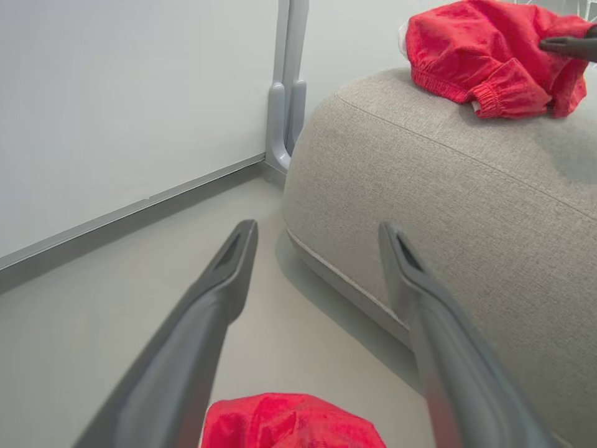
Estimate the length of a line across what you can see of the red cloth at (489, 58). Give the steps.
Real size: about 18.1 cm
Edges: (407, 48), (583, 70)
Size in pixels = sqrt((583 - 407)^2 + (70 - 48)^2) = 177 px
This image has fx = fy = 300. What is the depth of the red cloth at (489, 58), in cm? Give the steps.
Distance from the camera = focal length * real size / size in pixels = 300 * 18.1 / 177 = 30.7 cm
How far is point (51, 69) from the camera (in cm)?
33.8
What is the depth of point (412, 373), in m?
0.45
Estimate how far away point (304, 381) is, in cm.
41.9
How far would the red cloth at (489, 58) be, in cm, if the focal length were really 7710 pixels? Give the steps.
Distance from the camera = focal length * real size / size in pixels = 7710 * 18.1 / 177 = 788.4 cm
